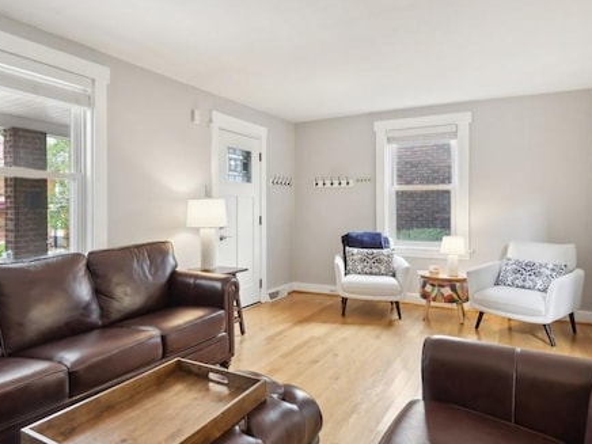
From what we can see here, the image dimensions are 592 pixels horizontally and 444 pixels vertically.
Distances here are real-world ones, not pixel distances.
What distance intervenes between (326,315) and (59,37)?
136 inches

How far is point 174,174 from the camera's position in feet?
12.2

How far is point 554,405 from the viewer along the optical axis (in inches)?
53.9

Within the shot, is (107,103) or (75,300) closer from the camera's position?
(75,300)

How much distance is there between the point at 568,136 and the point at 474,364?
3.86 m

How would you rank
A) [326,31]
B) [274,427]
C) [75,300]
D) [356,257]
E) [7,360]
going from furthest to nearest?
[356,257] > [326,31] > [75,300] > [7,360] > [274,427]

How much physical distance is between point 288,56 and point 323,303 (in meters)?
2.90

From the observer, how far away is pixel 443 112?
485cm

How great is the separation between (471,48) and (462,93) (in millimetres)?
1253

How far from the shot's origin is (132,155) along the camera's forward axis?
3318 millimetres

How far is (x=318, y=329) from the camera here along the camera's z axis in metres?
3.94

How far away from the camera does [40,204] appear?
9.14ft

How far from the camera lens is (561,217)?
4462mm

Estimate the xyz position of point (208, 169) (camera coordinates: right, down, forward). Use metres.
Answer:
(-0.89, -0.54, 4.13)

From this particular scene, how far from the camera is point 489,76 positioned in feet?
12.7

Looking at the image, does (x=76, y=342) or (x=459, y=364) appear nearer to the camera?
(x=459, y=364)

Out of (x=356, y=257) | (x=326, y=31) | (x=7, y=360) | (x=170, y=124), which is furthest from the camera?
(x=356, y=257)

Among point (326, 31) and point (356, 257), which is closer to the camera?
point (326, 31)

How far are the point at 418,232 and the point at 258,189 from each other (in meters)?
1.98

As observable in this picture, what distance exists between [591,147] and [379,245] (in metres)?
2.24

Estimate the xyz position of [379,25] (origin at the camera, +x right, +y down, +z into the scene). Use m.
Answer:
(0.53, -1.28, 2.75)

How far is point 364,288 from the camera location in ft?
14.0

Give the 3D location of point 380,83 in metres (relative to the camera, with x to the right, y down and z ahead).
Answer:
(0.79, -1.31, 3.99)
